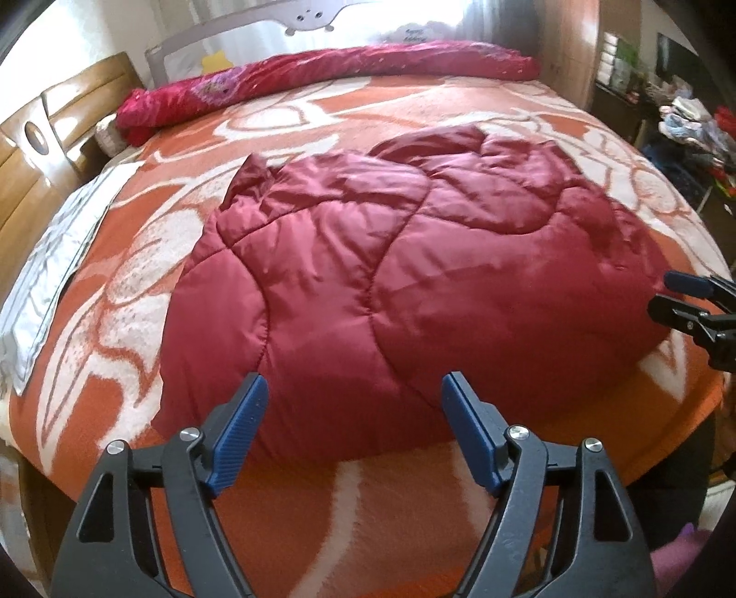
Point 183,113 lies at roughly 73.5 centimetres from the camera.
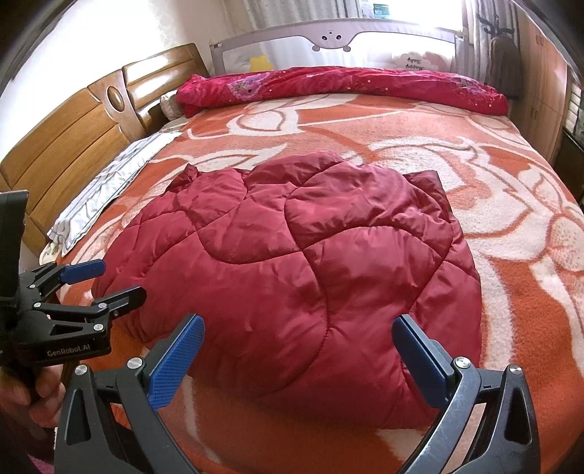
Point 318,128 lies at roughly 58.4 centimetres from the camera.
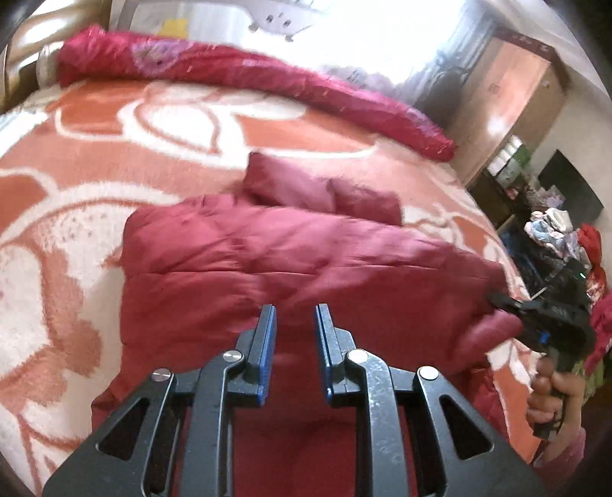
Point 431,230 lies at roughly 46.6 centimetres from the camera.
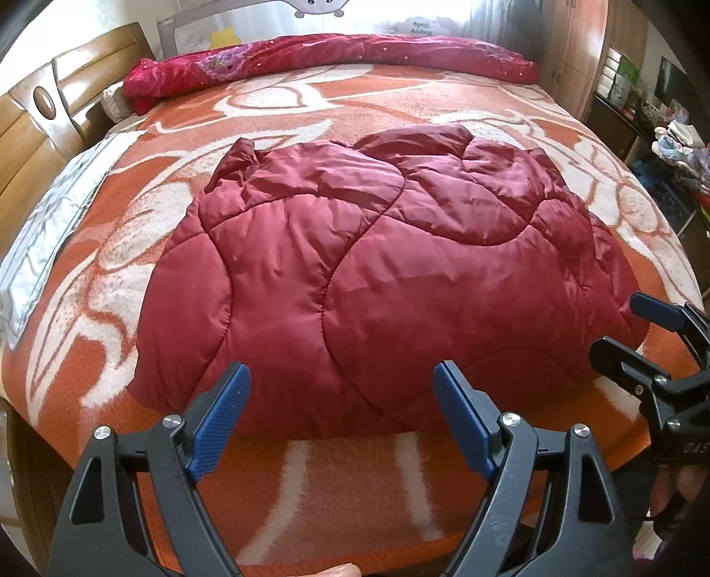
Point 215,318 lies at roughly 15.5 centimetres from the camera.
